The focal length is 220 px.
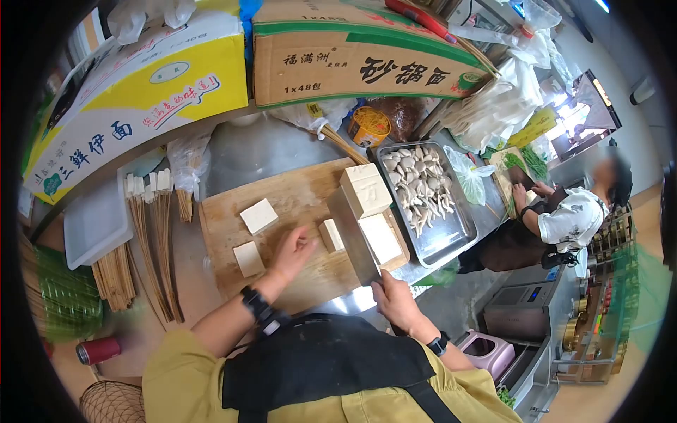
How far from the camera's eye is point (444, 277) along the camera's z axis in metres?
1.198

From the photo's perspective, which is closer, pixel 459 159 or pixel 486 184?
pixel 459 159

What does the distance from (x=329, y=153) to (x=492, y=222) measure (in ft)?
2.449

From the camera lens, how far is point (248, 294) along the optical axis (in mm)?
303

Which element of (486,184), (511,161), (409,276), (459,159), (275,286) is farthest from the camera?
(511,161)

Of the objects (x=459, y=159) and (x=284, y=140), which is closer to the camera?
(x=284, y=140)

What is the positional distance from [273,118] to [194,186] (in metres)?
0.320

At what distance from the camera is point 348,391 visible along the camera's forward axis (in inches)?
6.54

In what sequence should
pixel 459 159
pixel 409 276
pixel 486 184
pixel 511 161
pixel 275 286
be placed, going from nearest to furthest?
pixel 275 286 < pixel 409 276 < pixel 459 159 < pixel 486 184 < pixel 511 161

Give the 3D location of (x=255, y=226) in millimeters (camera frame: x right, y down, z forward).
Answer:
(-195, 21, 431)

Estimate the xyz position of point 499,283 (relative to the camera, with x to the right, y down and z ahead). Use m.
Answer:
(1.671, 0.738, 1.882)

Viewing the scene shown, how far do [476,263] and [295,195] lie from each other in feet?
3.868

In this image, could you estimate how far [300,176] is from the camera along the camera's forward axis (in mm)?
537

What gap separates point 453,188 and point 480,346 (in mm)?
1824

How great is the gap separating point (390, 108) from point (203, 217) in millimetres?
639

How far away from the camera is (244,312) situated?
0.947 ft

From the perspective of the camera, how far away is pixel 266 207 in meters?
0.443

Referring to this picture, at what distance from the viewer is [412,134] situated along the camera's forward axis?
711mm

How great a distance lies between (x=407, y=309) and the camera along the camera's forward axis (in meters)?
0.332

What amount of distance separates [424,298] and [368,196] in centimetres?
138.8

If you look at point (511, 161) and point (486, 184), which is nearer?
point (486, 184)

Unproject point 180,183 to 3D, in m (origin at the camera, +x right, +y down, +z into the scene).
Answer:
(-0.408, -0.082, 0.413)

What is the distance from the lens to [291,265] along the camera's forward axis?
36.3cm
